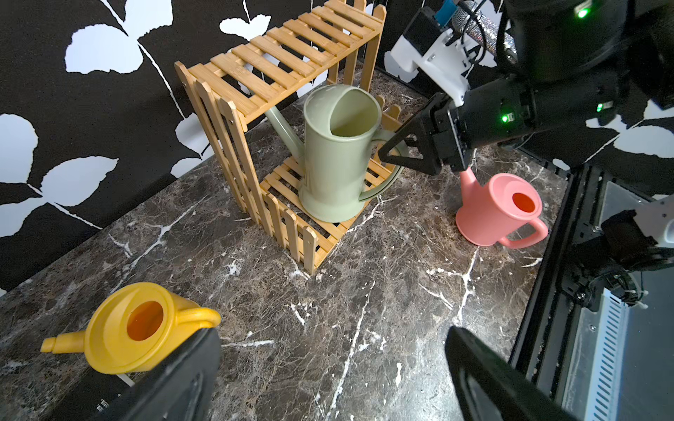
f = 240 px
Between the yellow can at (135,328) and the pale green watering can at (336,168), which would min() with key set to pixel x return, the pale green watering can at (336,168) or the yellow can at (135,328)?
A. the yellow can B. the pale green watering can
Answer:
A. the yellow can
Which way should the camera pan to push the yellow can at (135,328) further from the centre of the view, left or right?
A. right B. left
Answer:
A. right
